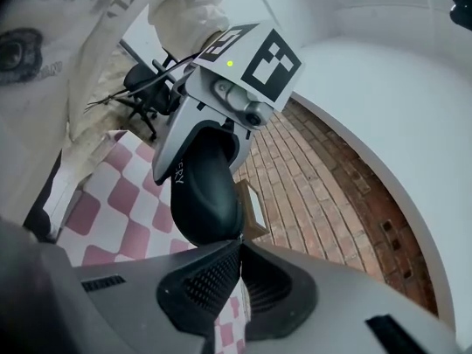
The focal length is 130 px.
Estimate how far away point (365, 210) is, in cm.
39.5
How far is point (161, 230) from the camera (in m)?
0.319
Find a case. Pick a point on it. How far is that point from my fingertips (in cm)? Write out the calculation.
Where the fingertips would meet: pixel (236, 239), depth ≈ 10.7 cm
Case: pixel (204, 196), depth ≈ 11.0 cm
Forward = object depth - fingertip depth = 11.0 - 10.7 = 0.3 cm
Right of the fingertips ≈ -2.8 cm
Down from the fingertips ≈ -3.7 cm
Total distance = sqrt(forward^2 + right^2 + down^2) = sqrt(0.3^2 + (-2.8)^2 + (-3.7)^2) = 4.6 cm
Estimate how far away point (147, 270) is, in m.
0.045
